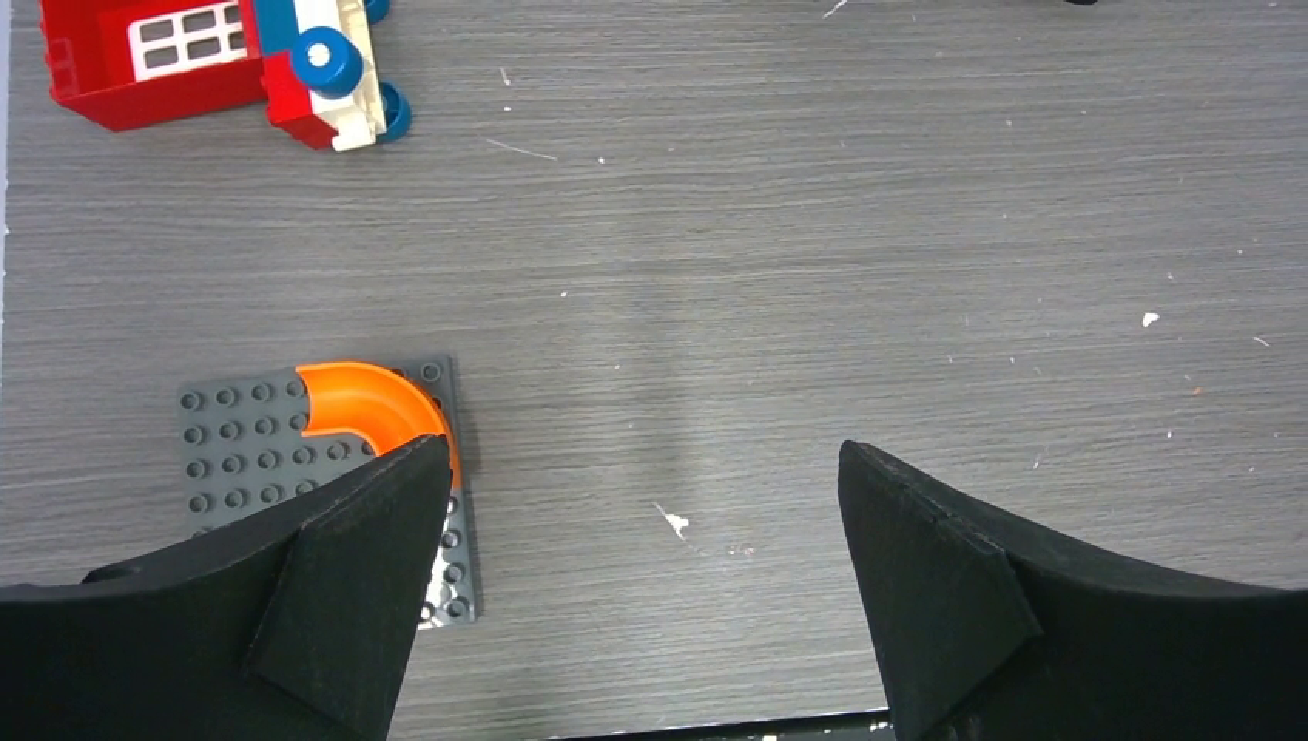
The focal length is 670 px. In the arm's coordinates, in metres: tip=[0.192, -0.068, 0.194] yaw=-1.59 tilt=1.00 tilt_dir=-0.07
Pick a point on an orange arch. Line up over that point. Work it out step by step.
Orange arch: pixel (366, 402)
Going straight down, the gripper lands at: (617, 456)
Gap right in the picture ≈ -0.115 m
Gap up in the picture ≈ 0.025 m
Picture right, in the arm's axes = (cos(yaw), sin(yaw)) = (cos(-1.59), sin(-1.59)) = (-0.019, -1.000)
Picture up, in the arm's axes = (-sin(yaw), cos(yaw)) = (1.000, -0.019)
Move = gap right × picture right + gap up × picture up = -0.115 × (-0.019, -1.000) + 0.025 × (1.000, -0.019) = (0.027, 0.115) m
Target = tip + move = (0.192, -0.068) + (0.027, 0.115) = (0.219, 0.047) m
Distance to move = √(0.027² + 0.115²) = 0.118 m
Already lined up (within 0.02 m)? 0.118 ≥ 0.02, so no
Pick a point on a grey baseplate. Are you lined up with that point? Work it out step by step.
Grey baseplate: pixel (252, 463)
Going straight down, the gripper lands at: (617, 456)
Gap right in the picture ≈ -0.171 m
Gap up in the picture ≈ -0.003 m
Picture right, in the arm's axes = (cos(yaw), sin(yaw)) = (cos(-1.59), sin(-1.59)) = (-0.019, -1.000)
Picture up, in the arm's axes = (-sin(yaw), cos(yaw)) = (1.000, -0.019)
Move = gap right × picture right + gap up × picture up = -0.171 × (-0.019, -1.000) + (-0.003) × (1.000, -0.019) = (0.000, 0.171) m
Target = tip + move = (0.192, -0.068) + (0.000, 0.171) = (0.192, 0.103) m
Distance to move = √(0.000² + 0.171²) = 0.171 m
Lined up (within 0.02 m)? 0.171 ≥ 0.02, so no
